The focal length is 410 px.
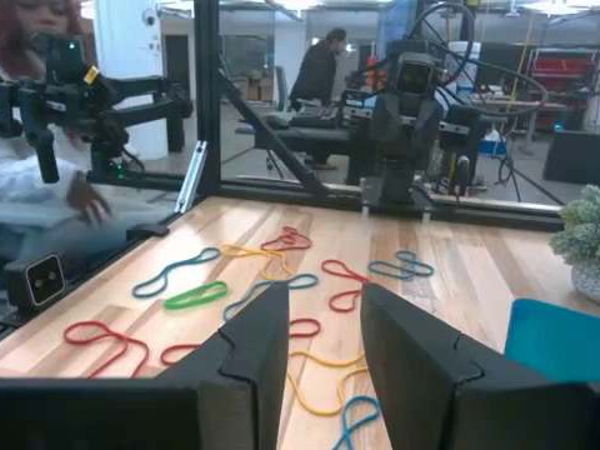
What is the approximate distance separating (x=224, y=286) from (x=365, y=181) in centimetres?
41.0

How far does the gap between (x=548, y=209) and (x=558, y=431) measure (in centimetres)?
85.8

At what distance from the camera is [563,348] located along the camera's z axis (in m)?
0.362

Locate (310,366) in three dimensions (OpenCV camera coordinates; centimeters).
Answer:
(0.9, 12.5, 35.7)

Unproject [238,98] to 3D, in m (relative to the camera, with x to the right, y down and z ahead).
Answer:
(-0.115, -0.234, 0.746)

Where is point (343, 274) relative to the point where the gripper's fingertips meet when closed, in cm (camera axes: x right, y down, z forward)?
(4.8, 4.4, 41.5)

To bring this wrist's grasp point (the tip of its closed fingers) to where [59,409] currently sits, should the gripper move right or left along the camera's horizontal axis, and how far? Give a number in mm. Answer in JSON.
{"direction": "left", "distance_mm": 28}

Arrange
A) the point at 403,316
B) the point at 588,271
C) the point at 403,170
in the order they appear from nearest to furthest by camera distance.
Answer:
the point at 403,316
the point at 588,271
the point at 403,170

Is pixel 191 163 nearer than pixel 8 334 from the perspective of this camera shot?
No

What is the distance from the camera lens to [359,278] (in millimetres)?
516

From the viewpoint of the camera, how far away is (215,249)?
57.2cm

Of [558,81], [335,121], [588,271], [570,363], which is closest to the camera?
[570,363]

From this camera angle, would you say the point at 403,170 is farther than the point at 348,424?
Yes

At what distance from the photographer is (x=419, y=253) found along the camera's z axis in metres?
0.597

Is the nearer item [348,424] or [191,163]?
[348,424]

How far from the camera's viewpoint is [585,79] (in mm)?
3397

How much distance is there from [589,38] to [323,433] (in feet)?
13.575

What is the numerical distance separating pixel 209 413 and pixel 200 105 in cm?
76.2

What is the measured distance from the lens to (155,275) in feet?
1.615

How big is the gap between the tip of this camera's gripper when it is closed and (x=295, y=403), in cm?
23.9

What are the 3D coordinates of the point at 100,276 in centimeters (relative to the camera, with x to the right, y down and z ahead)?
(-24.1, 6.3, 48.1)

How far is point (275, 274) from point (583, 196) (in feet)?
1.218

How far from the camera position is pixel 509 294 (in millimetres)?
496

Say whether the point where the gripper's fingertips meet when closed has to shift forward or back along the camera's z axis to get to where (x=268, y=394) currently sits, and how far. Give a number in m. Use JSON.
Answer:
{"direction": "back", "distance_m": 0.040}

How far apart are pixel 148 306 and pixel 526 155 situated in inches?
153.51

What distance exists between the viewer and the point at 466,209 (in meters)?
0.761

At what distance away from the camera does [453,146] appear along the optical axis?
0.567 meters
